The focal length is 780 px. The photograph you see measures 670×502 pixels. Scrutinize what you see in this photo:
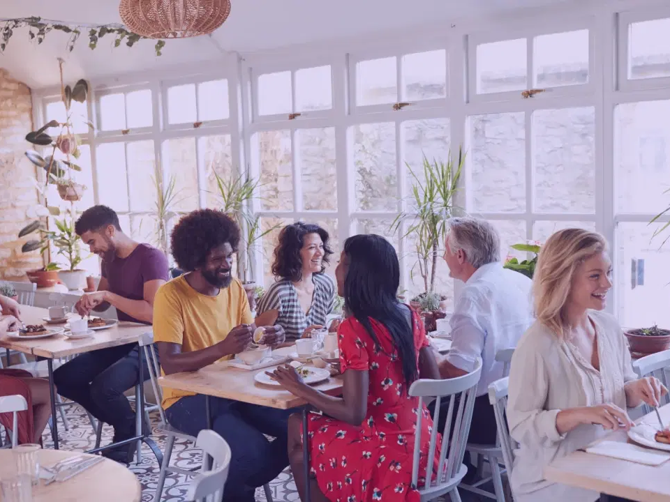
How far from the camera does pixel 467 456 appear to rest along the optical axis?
11.9ft

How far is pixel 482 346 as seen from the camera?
10.4 feet

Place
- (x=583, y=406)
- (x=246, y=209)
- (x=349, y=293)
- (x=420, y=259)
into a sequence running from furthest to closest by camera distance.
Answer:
(x=246, y=209) → (x=420, y=259) → (x=349, y=293) → (x=583, y=406)

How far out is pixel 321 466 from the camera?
271 centimetres

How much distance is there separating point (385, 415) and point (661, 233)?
2062 millimetres

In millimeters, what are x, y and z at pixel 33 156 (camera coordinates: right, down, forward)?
(-2780, -871, 7173)

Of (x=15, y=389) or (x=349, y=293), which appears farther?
(x=15, y=389)

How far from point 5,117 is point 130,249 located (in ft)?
11.7

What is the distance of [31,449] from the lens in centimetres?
198

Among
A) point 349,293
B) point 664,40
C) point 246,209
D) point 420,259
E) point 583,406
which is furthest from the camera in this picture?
point 246,209

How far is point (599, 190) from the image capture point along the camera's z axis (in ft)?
13.2

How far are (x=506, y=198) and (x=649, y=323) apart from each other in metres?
1.03

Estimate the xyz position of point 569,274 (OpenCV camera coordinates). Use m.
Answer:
(0.71, 0.07, 2.37)

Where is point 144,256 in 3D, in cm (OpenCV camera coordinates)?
(-106, 3, 434)

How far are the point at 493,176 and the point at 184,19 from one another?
1.94 metres

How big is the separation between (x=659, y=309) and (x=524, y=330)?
1.10 meters

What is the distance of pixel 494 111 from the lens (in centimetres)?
435

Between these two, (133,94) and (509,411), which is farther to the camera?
(133,94)

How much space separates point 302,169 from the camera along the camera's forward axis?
5.46m

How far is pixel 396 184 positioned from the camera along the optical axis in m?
4.93

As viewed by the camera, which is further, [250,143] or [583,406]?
[250,143]

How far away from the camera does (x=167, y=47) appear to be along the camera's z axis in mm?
5807

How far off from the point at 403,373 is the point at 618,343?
73 centimetres
